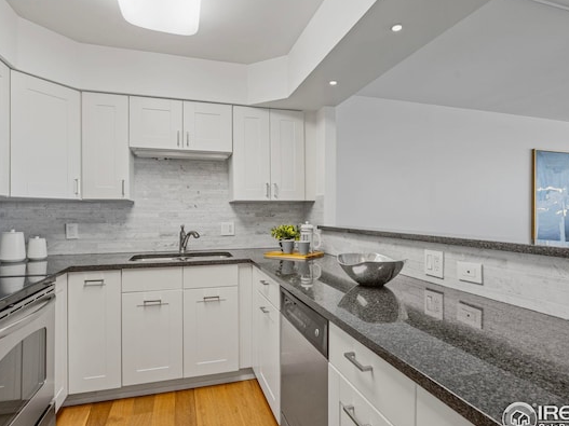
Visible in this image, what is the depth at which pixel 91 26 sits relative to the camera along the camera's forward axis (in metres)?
2.26

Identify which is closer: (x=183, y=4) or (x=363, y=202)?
(x=183, y=4)

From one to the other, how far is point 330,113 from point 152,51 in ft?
4.83

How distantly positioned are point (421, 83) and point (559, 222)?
9.43 ft

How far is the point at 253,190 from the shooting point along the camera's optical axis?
2.84 metres

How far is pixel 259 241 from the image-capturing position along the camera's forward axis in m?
3.13

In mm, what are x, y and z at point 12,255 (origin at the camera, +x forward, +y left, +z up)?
(2276, 1806, -280)

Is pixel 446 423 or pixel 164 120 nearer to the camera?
pixel 446 423

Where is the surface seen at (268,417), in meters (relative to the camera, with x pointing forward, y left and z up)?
(2.03, 0.10, -1.23)

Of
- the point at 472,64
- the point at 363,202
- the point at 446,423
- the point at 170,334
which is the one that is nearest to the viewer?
the point at 446,423

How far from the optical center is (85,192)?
8.12 ft

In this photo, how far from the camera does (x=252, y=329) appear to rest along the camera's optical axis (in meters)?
2.42

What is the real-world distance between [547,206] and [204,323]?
171 inches

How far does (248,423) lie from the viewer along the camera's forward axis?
198cm

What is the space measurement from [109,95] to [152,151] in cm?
49

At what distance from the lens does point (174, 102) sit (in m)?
2.65

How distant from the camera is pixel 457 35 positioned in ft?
7.47

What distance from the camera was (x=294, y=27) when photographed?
225cm

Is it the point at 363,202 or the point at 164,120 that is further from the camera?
the point at 363,202

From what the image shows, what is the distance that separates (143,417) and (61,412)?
1.75 ft

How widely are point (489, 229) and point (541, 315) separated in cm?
331

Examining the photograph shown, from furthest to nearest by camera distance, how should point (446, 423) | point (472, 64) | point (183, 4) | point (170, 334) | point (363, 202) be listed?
point (363, 202) > point (472, 64) > point (170, 334) > point (183, 4) > point (446, 423)

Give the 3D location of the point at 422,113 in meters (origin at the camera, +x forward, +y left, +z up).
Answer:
(3.69, -1.51, 1.09)
